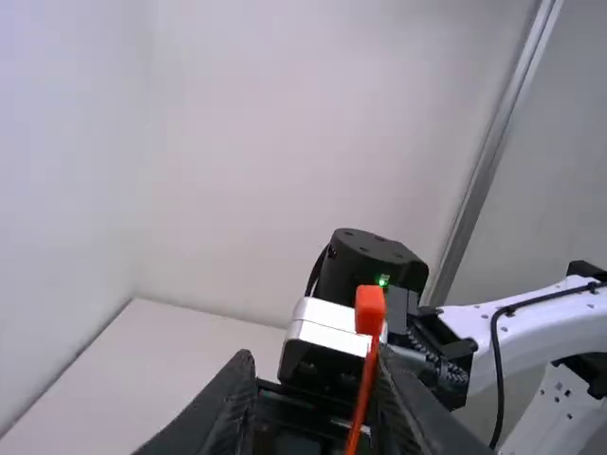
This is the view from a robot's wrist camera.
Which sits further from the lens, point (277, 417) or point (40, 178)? Point (40, 178).
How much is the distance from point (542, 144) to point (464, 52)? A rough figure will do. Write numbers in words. Twenty-nine centimetres.
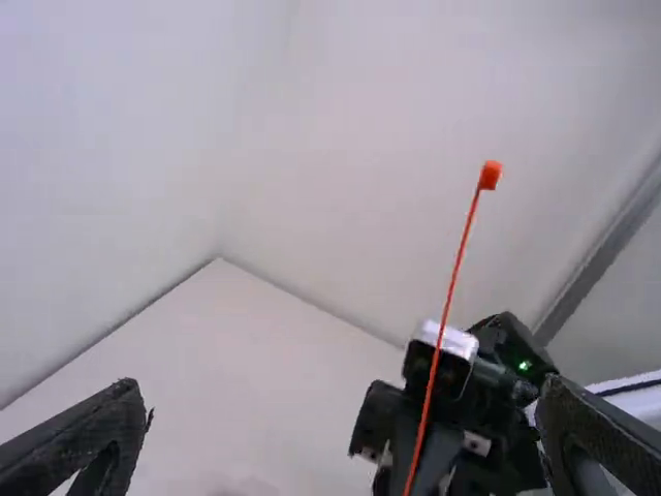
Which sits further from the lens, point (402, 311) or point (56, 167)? Point (402, 311).
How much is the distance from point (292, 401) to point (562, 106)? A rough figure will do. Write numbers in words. Seventy-eight centimetres.
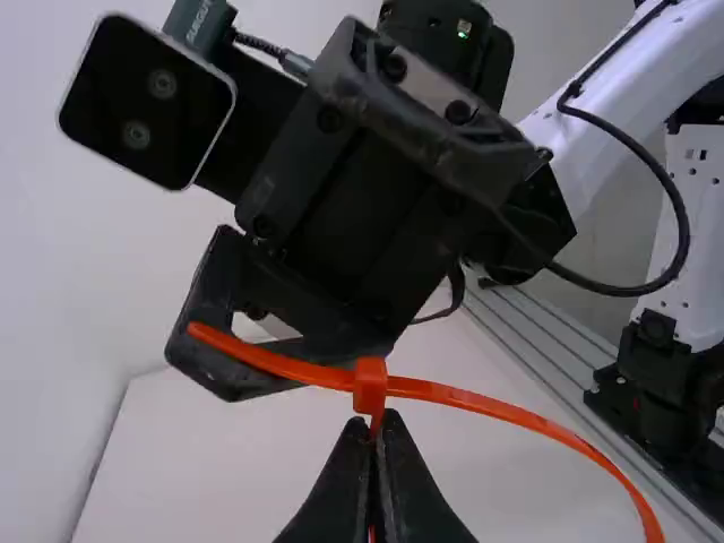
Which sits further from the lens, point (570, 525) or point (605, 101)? Point (570, 525).
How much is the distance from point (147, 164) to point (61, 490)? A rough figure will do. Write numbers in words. Sixty-seven centimetres.
